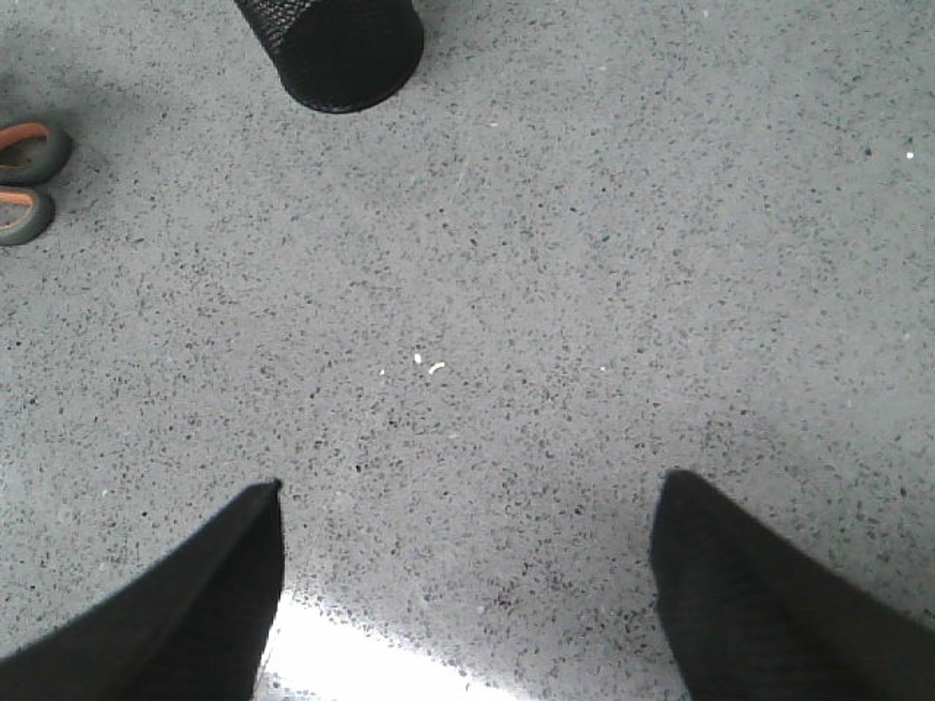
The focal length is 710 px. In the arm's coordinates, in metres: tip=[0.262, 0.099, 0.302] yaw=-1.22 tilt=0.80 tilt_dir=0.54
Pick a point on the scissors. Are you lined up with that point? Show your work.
Scissors: at (50, 159)
Spot straight below the gripper: (566, 604)
Error right in the image ≈ -0.263 m
Error up in the image ≈ 0.240 m
Image right, in the arm's axes = (cos(yaw), sin(yaw)) = (cos(-1.22), sin(-1.22)) = (0.344, -0.939)
Image up, in the arm's axes = (-sin(yaw), cos(yaw)) = (0.939, 0.344)
Move = error right × image right + error up × image up = -0.263 × (0.344, -0.939) + 0.240 × (0.939, 0.344) = (0.135, 0.330) m
Target = tip + move = (0.262, 0.099) + (0.135, 0.330) = (0.397, 0.429) m
Length of the move = √(0.135² + 0.330²) = 0.357 m
Lined up (within 0.02 m)? 0.357 ≥ 0.02, so no
